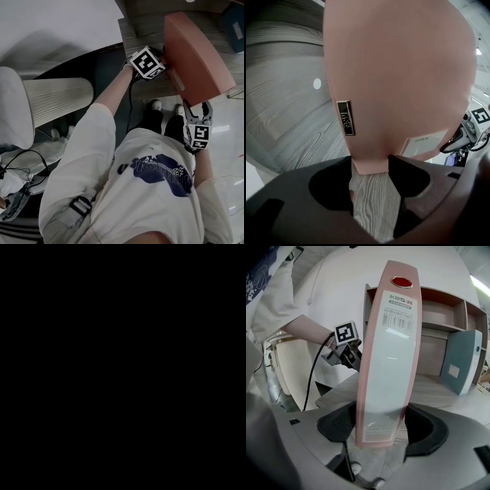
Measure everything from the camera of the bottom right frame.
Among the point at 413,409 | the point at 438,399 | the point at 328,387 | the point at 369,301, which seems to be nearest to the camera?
the point at 413,409

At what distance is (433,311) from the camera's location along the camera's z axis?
303 mm

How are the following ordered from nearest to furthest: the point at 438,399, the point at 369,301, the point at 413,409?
the point at 413,409, the point at 438,399, the point at 369,301

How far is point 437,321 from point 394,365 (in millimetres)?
624

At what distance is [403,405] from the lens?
6.8 cm

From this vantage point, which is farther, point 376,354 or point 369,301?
point 369,301

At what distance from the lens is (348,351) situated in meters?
0.226

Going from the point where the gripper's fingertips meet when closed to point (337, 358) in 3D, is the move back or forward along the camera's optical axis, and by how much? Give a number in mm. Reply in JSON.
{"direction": "forward", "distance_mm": 128}

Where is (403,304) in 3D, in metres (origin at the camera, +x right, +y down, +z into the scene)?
(0.036, -0.072, 0.058)

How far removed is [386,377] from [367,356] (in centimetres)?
2.7

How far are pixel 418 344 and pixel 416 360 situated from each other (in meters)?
0.018

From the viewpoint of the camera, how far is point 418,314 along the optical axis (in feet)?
0.194

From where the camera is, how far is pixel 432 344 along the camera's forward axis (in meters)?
0.374

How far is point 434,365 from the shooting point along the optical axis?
40.1 cm

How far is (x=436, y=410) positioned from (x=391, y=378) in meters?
0.055

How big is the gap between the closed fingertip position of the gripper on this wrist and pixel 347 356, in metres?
0.170

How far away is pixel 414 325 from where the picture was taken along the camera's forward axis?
61 mm

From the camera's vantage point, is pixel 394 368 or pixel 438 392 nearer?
pixel 394 368

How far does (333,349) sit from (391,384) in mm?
238

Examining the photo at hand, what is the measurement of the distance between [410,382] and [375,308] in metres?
0.087

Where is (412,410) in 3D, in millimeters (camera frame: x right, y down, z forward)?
(45, 46, 59)

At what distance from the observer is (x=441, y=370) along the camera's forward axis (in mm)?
359

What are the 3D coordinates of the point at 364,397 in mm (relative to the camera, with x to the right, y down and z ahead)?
(-4, 29, 69)

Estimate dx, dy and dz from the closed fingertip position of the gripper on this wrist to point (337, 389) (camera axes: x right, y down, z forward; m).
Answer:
(-0.162, 0.051, 0.237)

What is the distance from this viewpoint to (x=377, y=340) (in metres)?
0.064

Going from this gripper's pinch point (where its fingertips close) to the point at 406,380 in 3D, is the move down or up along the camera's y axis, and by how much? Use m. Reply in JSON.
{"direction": "up", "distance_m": 0.038}

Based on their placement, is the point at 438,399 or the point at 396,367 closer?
the point at 396,367
